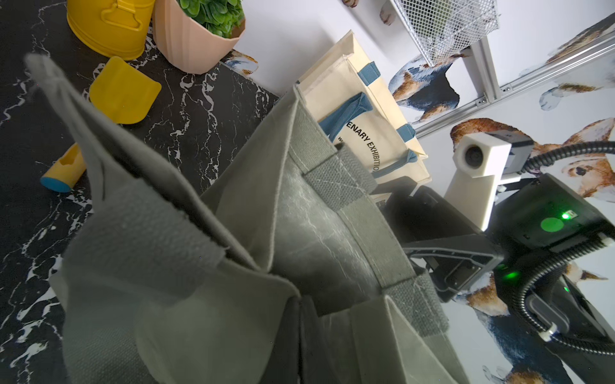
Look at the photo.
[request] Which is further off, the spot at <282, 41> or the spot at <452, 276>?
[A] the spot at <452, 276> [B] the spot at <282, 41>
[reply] [B] the spot at <282, 41>
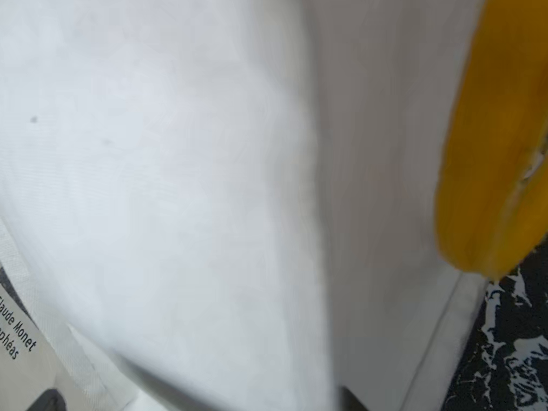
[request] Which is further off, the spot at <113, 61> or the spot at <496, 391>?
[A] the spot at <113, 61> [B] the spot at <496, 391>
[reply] [B] the spot at <496, 391>
